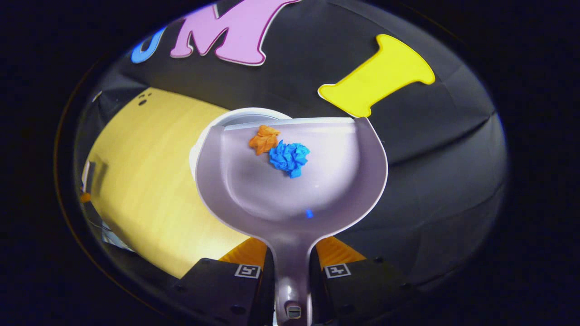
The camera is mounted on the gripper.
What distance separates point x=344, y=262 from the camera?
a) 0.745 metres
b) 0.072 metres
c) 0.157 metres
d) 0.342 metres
b) 0.072 metres
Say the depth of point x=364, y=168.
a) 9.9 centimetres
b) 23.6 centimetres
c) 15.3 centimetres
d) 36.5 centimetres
c) 15.3 centimetres
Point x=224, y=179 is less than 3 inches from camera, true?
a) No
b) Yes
a) No
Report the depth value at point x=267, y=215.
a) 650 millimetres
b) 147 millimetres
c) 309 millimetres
b) 147 millimetres
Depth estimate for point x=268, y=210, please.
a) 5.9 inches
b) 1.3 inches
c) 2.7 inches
a) 5.9 inches
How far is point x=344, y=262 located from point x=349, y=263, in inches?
0.3 inches
